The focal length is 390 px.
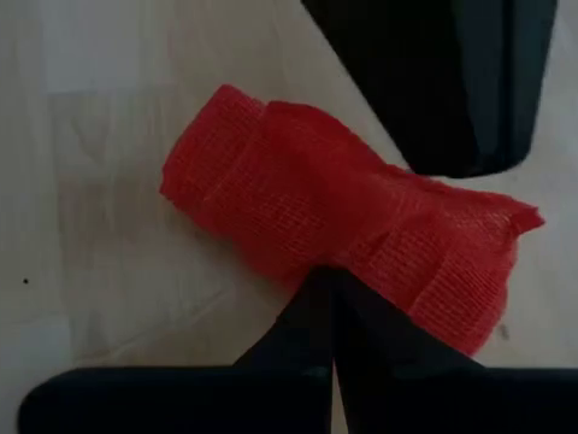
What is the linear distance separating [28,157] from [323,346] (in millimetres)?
118

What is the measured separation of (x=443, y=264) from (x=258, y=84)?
99mm

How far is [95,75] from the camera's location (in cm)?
14.2

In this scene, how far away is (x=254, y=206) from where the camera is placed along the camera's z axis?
0.107m

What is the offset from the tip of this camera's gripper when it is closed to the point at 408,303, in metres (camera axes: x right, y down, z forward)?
(0.021, 0.005, -0.002)

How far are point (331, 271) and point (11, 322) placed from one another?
0.093 meters

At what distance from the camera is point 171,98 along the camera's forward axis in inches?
5.74

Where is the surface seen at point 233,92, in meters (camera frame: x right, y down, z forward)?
(-0.015, -0.034, 0.107)

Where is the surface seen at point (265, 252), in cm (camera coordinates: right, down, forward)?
(-0.7, 1.0, 11.4)

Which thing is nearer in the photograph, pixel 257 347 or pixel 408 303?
pixel 257 347

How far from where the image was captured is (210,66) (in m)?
0.154

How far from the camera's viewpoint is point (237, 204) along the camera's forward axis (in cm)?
10.8

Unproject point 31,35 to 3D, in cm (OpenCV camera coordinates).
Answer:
(-9.2, -6.5, 14.1)

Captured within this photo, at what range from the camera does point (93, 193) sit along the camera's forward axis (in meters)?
0.129

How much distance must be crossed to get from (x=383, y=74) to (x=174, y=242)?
9.9cm

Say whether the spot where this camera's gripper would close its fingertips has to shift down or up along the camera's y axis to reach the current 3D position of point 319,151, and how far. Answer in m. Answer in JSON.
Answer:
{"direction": "up", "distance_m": 0.037}

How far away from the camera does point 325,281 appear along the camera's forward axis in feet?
0.313

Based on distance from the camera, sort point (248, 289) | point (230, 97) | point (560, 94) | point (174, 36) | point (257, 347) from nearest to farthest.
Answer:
point (257, 347), point (230, 97), point (248, 289), point (174, 36), point (560, 94)

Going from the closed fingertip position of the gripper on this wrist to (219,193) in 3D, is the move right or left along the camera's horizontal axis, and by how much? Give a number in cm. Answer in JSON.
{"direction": "left", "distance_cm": 3.1}

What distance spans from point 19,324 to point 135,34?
0.110 meters

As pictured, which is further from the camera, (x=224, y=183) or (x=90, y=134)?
(x=90, y=134)

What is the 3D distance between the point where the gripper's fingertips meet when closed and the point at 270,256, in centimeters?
1.9

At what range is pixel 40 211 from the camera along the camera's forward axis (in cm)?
12.3

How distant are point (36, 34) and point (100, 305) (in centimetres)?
10.1

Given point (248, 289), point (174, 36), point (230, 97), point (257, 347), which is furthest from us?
point (174, 36)

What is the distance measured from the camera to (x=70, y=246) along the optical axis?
0.122 m
